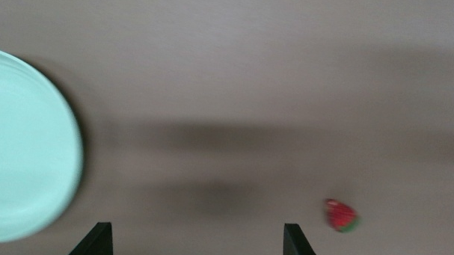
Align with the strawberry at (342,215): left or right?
right
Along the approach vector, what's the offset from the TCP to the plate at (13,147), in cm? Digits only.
14.1
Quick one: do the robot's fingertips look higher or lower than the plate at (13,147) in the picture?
lower
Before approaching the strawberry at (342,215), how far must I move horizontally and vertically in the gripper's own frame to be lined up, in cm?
right: 14.7, then down: 5.6
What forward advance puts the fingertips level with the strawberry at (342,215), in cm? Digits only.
14.7
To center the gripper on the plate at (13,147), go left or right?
left
